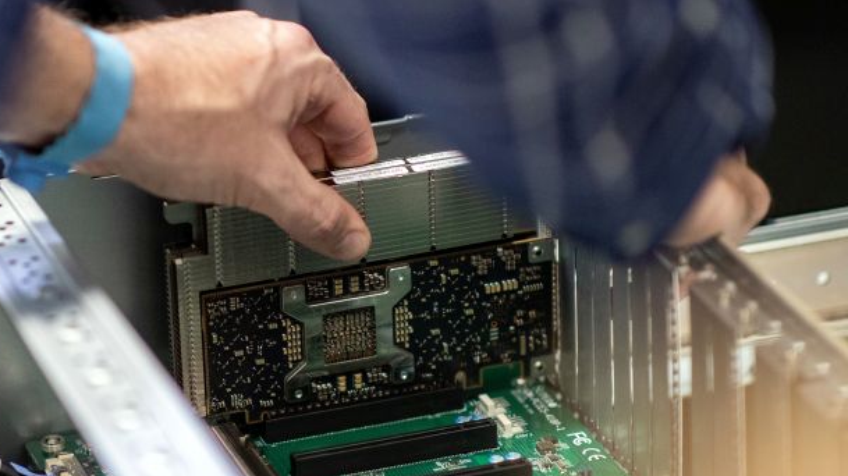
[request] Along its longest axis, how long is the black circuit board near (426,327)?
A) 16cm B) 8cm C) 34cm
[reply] A) 16cm
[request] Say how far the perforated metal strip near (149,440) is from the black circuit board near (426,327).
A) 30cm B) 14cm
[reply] A) 30cm
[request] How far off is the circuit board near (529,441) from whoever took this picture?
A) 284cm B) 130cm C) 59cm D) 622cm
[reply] B) 130cm
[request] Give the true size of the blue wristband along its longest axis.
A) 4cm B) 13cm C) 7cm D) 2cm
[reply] C) 7cm
